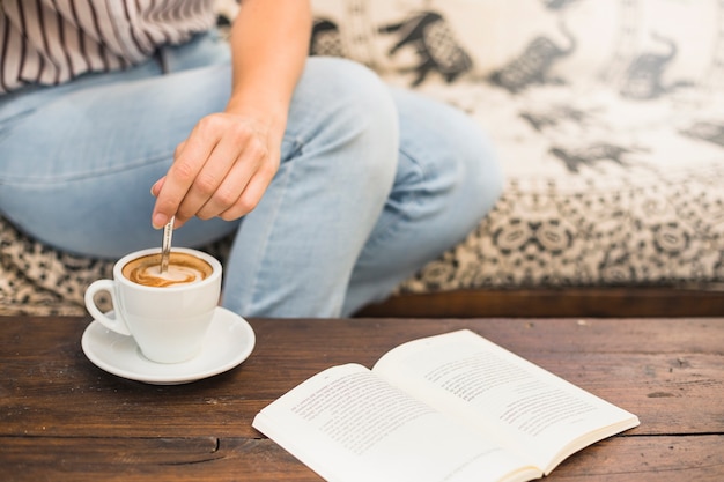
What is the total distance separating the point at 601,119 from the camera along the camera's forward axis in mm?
1508

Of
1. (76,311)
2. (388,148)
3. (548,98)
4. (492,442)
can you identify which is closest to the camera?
(492,442)

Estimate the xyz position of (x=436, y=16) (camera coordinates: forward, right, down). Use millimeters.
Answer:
(1591, 153, -459)

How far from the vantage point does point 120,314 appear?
0.67m

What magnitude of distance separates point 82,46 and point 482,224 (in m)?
0.62

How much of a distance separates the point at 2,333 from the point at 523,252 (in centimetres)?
78

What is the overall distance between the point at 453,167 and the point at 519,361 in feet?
1.29

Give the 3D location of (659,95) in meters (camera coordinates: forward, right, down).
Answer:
(1.65, 0.63, -0.31)

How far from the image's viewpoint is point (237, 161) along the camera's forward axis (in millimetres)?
695

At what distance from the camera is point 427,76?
1.61 meters

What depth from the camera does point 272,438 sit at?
0.57 m

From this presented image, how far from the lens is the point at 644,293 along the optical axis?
1.30m

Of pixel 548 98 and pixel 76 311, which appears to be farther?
pixel 548 98

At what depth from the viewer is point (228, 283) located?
2.85 ft

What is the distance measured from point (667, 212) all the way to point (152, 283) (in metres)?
0.91

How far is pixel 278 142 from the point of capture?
78 cm

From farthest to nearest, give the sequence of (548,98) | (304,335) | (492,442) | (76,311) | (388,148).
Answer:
1. (548,98)
2. (76,311)
3. (388,148)
4. (304,335)
5. (492,442)

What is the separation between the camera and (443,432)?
58cm

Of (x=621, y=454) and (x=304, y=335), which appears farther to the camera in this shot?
(x=304, y=335)

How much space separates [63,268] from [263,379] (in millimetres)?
520

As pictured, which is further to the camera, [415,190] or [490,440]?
[415,190]

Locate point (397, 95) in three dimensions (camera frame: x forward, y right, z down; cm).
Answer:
(106, 5, -20)

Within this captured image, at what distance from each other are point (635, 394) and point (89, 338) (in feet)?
1.57
